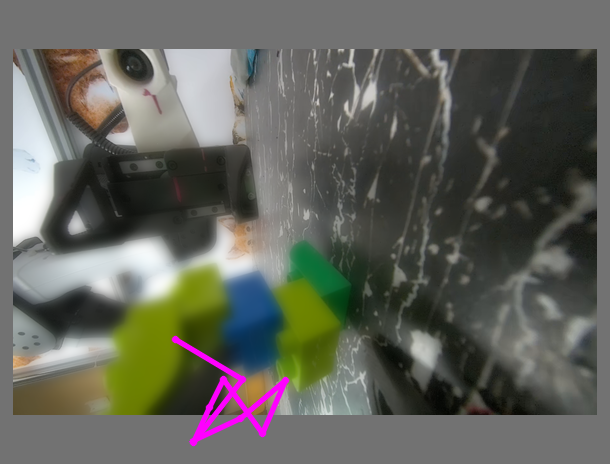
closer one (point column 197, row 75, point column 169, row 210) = point column 169, row 210
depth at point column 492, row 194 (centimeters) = 4.3
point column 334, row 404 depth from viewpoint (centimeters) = 13.1
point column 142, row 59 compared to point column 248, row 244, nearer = point column 142, row 59
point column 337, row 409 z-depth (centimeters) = 12.7
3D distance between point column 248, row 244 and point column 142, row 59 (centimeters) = 59.3
